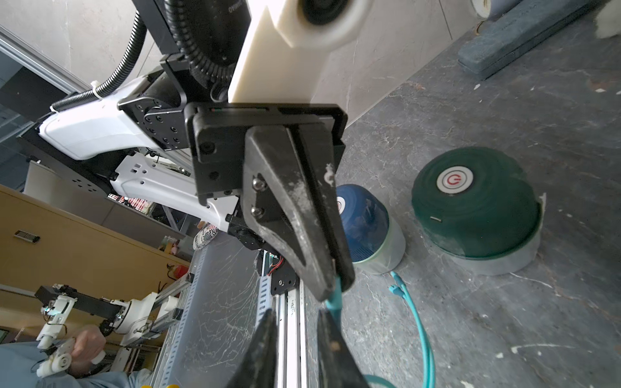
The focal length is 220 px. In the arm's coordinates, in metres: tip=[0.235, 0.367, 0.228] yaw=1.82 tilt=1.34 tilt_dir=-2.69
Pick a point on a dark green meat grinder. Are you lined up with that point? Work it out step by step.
Dark green meat grinder: at (470, 201)
Going straight down, the gripper lands at: (300, 318)
Gap right in the image ~ 0.088 m
Gap up in the image ~ 0.087 m
Image right, in the arm's axes = (cos(yaw), sin(yaw)) = (cos(1.82), sin(1.82)) = (-0.247, 0.969)
Image up, in the arm's axes = (-sin(yaw), cos(yaw)) = (-0.969, -0.247)
Move = gap right * image right + gap up * image up = 0.088 * (-0.247, 0.969) + 0.087 * (-0.969, -0.247) = (-0.106, 0.064) m
Target = tip + move = (0.235, 0.367) + (-0.106, 0.064) = (0.129, 0.431) m
Distance to move = sqrt((-0.106)**2 + 0.064**2) = 0.124 m
Lined up (within 0.02 m)? 0.124 >= 0.02, so no
